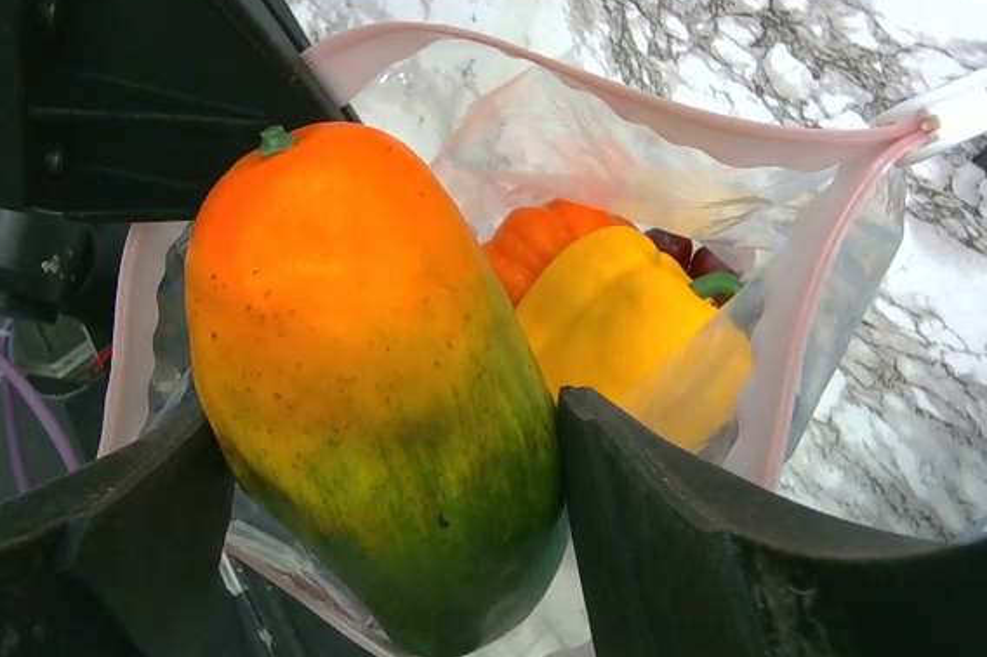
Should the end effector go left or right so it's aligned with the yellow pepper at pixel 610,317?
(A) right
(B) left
(A)
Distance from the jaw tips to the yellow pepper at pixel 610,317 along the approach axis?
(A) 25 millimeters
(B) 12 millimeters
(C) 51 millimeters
(C)
